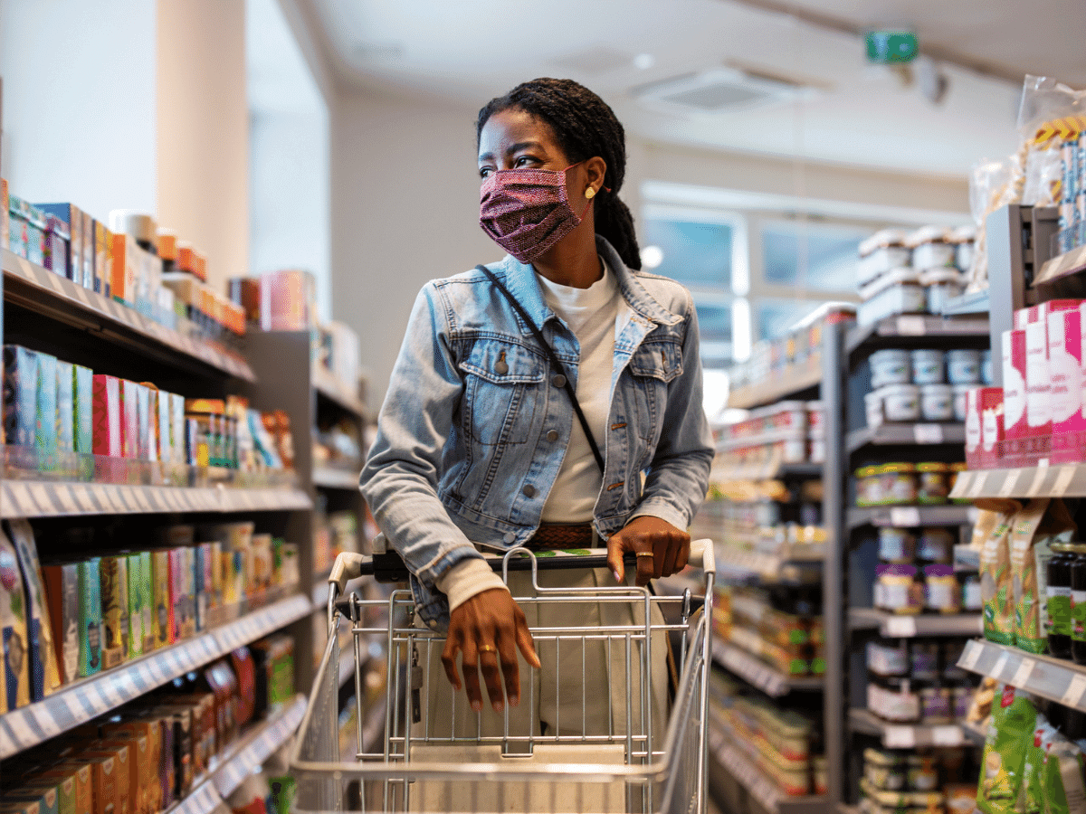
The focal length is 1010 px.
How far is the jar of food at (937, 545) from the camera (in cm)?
376.2
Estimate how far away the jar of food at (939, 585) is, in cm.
371.9
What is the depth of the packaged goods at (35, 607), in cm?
182.9
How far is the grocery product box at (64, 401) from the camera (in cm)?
202.0
